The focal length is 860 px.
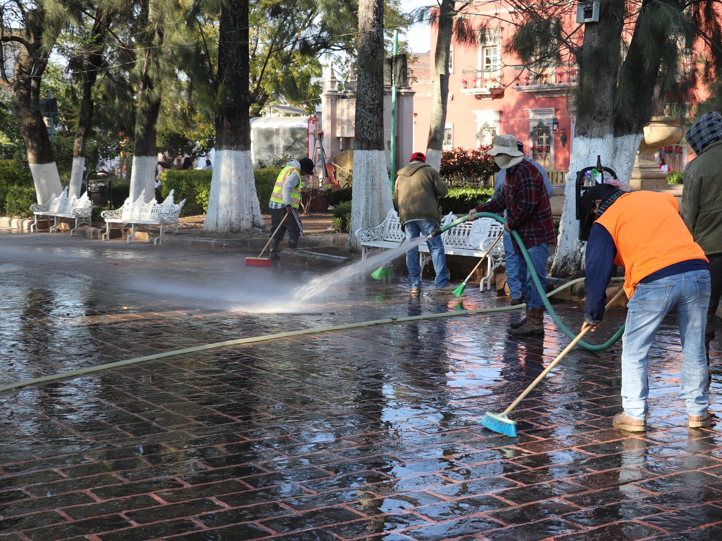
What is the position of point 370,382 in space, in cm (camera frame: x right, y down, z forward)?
(7, 79, 612)

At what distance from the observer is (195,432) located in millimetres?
4903

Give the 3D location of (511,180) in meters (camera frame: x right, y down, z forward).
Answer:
(1.37, -0.82, 7.88)

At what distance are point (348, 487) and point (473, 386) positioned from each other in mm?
2155

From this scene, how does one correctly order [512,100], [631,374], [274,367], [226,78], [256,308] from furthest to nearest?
[512,100]
[226,78]
[256,308]
[274,367]
[631,374]

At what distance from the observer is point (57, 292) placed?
10729mm

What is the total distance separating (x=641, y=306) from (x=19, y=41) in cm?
1975

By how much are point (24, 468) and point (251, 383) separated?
1991mm

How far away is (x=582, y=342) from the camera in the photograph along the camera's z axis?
22.5ft

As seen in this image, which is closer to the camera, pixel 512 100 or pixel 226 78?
pixel 226 78

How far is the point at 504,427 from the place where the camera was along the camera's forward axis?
485 cm

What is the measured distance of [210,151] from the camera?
1635 inches

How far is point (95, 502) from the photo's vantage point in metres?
3.84

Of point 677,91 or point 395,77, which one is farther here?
point 395,77

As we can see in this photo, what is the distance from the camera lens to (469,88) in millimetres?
39408

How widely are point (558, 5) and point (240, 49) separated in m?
7.57

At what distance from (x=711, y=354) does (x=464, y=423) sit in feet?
9.63

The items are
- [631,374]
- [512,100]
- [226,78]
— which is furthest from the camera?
[512,100]

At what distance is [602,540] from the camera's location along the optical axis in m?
3.42

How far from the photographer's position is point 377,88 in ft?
46.0

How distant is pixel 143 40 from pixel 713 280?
15820 mm

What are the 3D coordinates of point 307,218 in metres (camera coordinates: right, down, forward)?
(-1.38, -1.34, 22.43)

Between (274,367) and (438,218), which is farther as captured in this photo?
(438,218)
